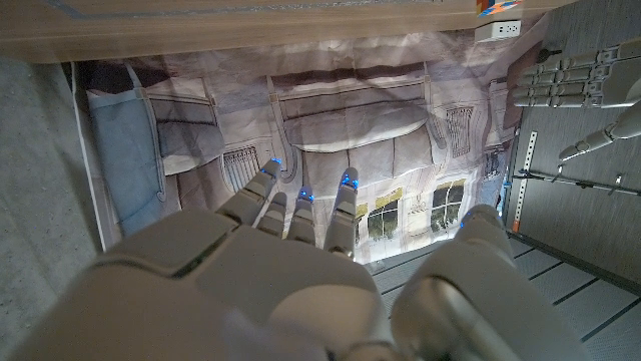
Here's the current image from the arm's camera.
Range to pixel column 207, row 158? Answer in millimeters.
669 mm.
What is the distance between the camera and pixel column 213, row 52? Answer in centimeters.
60.6 cm.
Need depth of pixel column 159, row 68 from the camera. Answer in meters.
0.589 m.
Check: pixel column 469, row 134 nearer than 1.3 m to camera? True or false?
True.
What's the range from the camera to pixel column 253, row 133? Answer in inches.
27.9 in.
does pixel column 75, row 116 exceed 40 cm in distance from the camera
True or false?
True.
